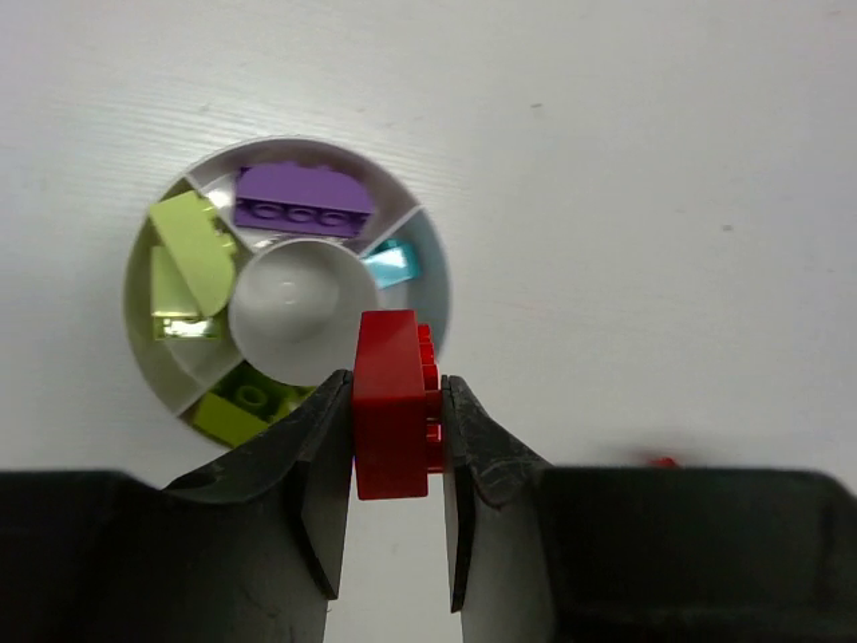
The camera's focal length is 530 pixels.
Gust hitting the purple lego at pixel x=284, y=197 on its outward-facing side: would it move right or left in the photo? -> right
Which way should a virtual pan shift the view, right or left, so that the lime-green lego at pixel x=201, y=251 drifts toward the edge? -> right
